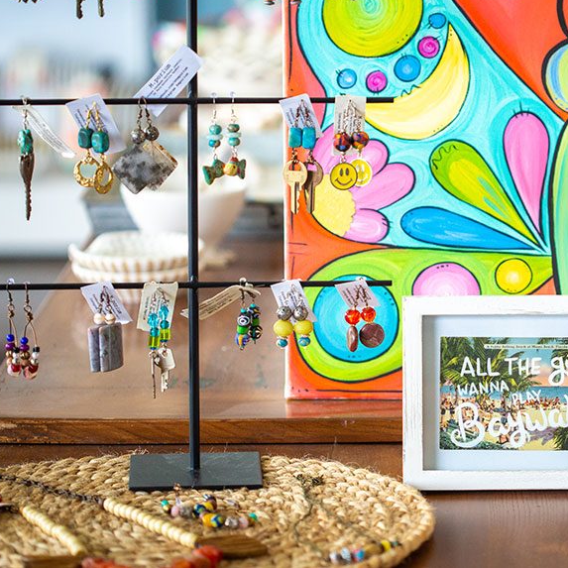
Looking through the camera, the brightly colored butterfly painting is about one hundred fifty-eight centimetres away.
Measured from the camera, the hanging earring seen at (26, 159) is one hundred forty-two centimetres away.
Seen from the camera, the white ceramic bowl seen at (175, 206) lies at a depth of two hundred eleven centimetres.
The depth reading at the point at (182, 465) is one hundred forty-nine centimetres.
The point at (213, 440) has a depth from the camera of one hundred fifty-eight centimetres.
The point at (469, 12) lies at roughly one hundred fifty-six centimetres from the camera.
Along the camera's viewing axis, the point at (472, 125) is one hundred fifty-seven centimetres out.
